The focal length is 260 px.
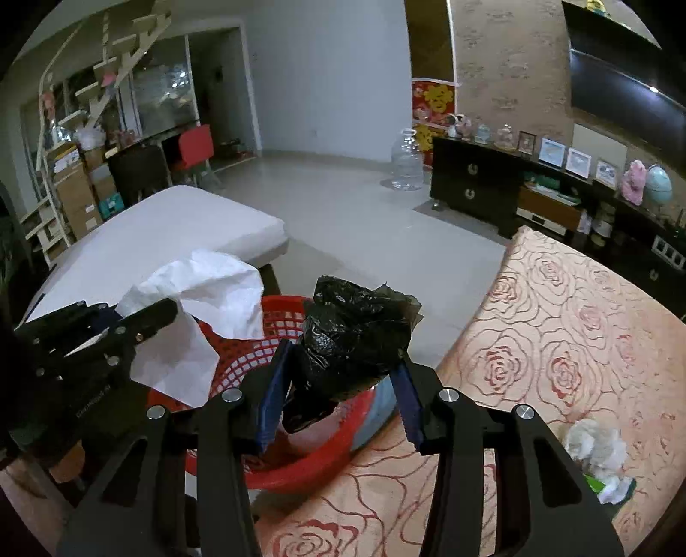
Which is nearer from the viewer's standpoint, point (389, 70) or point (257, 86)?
point (389, 70)

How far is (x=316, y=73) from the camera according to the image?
6.419ft

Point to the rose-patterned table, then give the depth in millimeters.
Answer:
(558,343), 259 millimeters

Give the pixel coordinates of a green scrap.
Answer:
(594, 484)

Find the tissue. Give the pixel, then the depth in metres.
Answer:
(206, 296), 0.175 metres

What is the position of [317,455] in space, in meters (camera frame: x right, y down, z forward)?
(-0.015, 0.108, 0.139)

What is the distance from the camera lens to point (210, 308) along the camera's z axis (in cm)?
17.5

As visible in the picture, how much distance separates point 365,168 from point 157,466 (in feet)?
7.90

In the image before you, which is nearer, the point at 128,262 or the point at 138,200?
the point at 128,262

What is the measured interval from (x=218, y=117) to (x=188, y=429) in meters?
5.03

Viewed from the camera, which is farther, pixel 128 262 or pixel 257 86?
pixel 257 86

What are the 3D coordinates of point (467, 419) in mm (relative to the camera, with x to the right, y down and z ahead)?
(36, 39, 62)

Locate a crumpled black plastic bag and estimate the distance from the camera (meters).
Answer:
(356,330), 0.099 meters

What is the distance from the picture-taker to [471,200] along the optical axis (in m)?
1.24

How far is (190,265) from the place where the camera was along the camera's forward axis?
172 millimetres

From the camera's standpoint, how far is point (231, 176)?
8.740 feet

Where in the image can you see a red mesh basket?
(240,364)

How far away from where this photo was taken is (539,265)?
0.39m

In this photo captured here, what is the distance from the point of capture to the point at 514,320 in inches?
11.87

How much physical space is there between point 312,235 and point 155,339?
1229 millimetres

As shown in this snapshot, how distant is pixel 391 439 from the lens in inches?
8.29

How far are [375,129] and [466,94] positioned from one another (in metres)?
0.87
